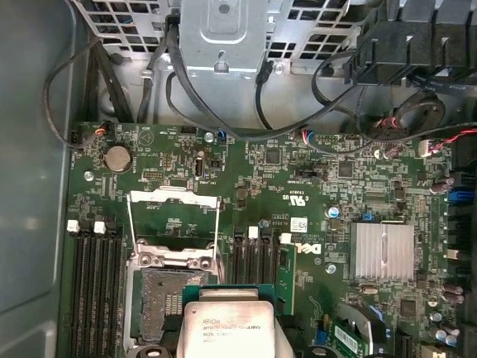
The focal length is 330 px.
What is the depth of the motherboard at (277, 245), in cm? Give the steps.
Real size ≈ 30.4 cm
Opposite edges: (64, 244), (451, 247)
Apparent size = √((451 − 64)² + (247 − 244)²) = 387 px
Distance = focal length × real size / apparent size = 330 × 30.4 / 387 = 25.9 cm
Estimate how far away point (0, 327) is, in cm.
19.1
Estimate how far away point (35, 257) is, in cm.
22.6
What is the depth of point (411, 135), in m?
0.257
